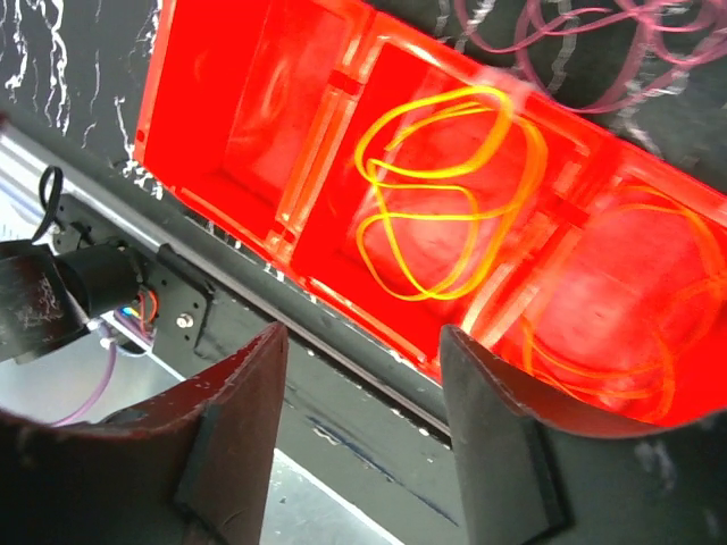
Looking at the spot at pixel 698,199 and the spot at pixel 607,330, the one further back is the spot at pixel 607,330.
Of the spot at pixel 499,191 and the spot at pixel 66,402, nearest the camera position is the spot at pixel 499,191.
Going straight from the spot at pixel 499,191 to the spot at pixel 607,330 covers eleven centimetres.
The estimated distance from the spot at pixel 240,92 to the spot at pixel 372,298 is eighteen centimetres.
